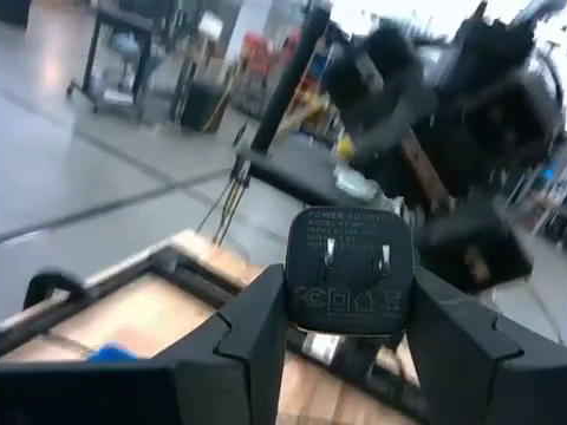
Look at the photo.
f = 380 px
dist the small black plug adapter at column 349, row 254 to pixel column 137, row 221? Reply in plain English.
roughly 2.50 m
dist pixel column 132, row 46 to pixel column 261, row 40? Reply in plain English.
roughly 1.40 m
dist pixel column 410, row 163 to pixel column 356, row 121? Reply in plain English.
roughly 0.05 m
